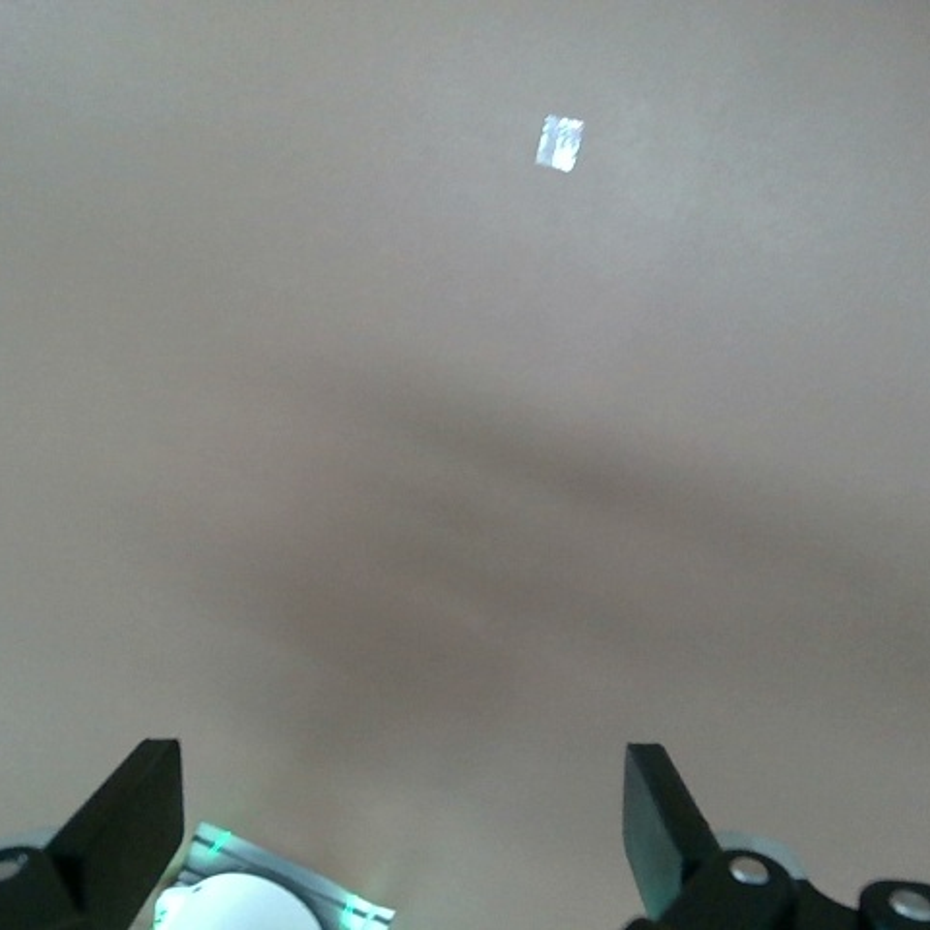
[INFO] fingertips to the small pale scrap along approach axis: 13.7 in.
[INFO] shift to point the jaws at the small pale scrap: 3.1 in to the right, 10.0 in up.
